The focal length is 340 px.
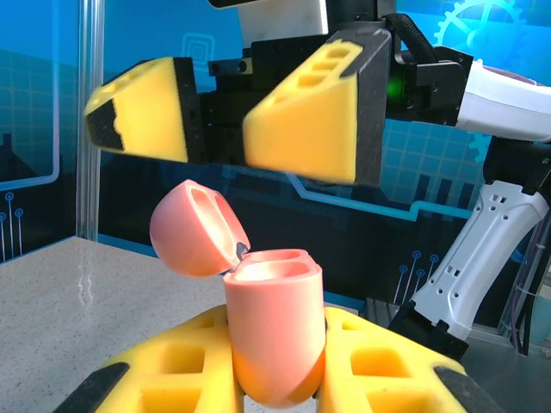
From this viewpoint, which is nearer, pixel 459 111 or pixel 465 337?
pixel 459 111

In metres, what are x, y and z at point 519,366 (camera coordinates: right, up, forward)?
(0.447, -0.293, 0.607)

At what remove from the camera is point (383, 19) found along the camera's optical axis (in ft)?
0.78

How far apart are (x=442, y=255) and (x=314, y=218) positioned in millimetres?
281

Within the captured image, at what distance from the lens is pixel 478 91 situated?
295mm

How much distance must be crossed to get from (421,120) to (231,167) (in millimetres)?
547

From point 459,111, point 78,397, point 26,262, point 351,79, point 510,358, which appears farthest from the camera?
point 26,262

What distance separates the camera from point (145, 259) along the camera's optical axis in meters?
0.77

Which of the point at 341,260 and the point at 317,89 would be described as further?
the point at 341,260

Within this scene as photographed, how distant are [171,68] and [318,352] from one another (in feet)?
0.54

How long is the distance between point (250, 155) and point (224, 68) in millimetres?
118

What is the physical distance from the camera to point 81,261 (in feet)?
2.34

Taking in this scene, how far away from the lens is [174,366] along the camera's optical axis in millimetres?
69

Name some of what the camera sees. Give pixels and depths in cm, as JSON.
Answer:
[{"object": "salmon-pink charging case", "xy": [274, 327], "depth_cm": 6.2}]

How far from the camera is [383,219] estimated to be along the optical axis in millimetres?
719

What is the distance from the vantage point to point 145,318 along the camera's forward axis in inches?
22.14

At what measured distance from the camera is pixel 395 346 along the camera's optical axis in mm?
68

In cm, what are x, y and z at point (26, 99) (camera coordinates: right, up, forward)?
(-49.9, 21.4, 66.4)
